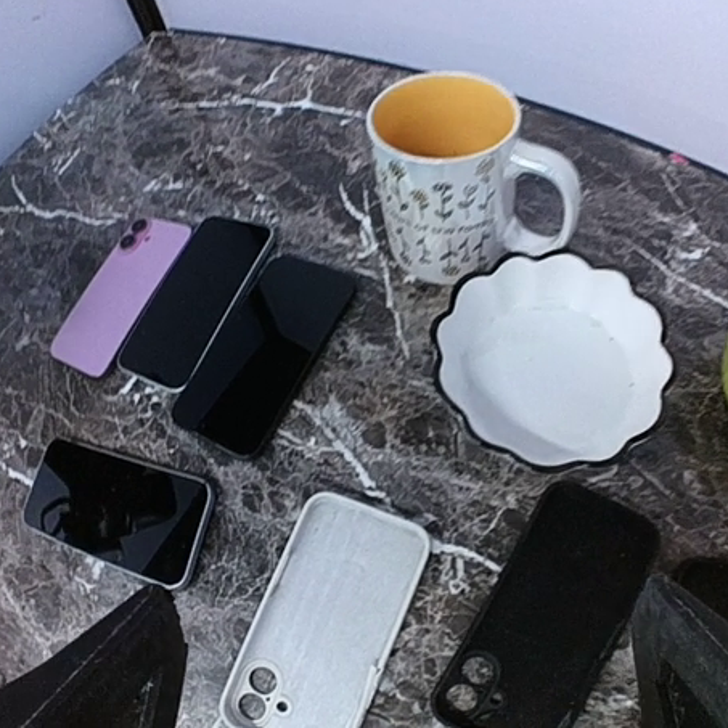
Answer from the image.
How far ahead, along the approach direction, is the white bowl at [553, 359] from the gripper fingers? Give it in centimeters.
Roughly 23.7 cm
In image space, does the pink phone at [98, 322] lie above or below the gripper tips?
Above
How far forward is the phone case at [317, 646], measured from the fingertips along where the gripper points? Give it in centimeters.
Roughly 10.8 cm
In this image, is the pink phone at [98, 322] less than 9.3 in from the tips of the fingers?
No
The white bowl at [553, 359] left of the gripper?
No
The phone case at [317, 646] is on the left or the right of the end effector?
Left
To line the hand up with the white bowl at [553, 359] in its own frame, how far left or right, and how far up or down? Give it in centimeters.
Right 9.0 cm and down 6.6 cm
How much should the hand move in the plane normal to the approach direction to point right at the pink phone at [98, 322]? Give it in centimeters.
Left 24.3 cm and down 6.3 cm
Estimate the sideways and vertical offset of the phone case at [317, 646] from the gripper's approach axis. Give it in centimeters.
Left 5.0 cm and down 17.8 cm
